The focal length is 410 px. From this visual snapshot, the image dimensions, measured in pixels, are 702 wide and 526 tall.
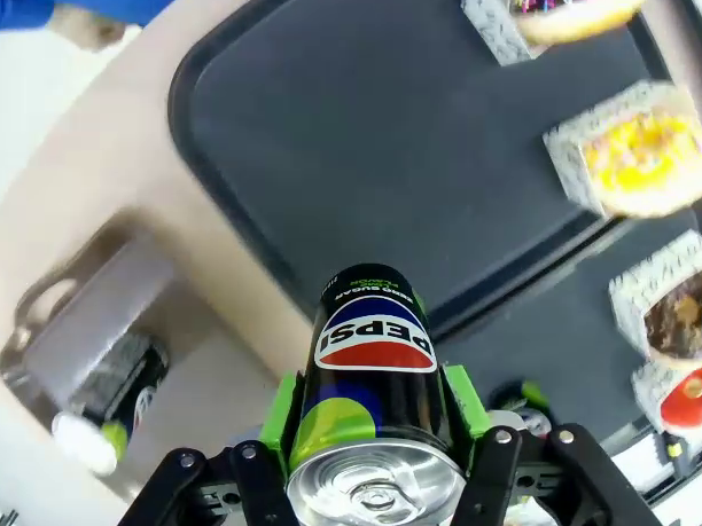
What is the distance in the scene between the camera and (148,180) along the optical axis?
27.4 centimetres

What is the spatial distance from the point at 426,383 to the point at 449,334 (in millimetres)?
214

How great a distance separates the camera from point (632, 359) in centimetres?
33.9

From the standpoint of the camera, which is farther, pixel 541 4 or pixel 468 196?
pixel 468 196

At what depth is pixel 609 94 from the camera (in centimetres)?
24.9

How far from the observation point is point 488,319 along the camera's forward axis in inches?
12.44

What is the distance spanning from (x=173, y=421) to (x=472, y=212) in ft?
1.062

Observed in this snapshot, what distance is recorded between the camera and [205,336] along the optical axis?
12.51 inches

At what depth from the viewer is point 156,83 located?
24.9 cm

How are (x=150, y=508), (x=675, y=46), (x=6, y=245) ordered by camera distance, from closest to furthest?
(x=150, y=508) → (x=675, y=46) → (x=6, y=245)

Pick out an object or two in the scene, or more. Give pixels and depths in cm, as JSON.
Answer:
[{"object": "drink can", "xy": [374, 389], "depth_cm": 10.8}]

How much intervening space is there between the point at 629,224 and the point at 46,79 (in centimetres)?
131.9

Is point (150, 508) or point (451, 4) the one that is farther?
point (451, 4)

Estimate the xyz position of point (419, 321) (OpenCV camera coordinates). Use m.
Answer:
(0.026, 0.022, 0.152)

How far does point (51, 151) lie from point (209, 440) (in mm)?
297

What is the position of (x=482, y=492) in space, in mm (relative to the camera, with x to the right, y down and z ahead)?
(28, 49, 76)

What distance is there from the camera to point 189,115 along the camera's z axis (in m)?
0.257

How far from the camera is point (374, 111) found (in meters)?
0.259
